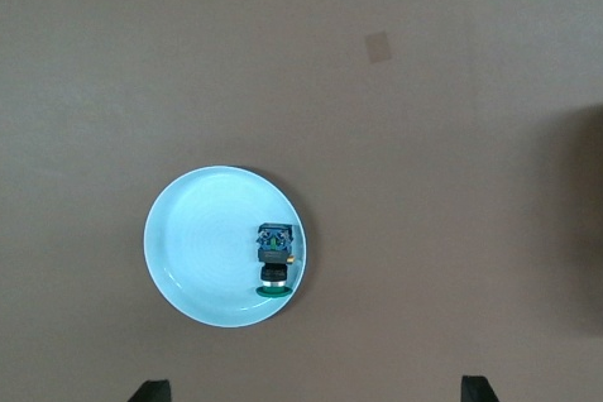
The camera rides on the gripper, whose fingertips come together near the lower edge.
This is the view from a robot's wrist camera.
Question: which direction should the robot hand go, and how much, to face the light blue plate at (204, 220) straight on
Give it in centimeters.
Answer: Move 15.7 centimetres to the left and 0.6 centimetres up to align with the light blue plate.

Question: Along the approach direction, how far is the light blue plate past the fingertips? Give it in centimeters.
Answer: 39.3 centimetres ahead.

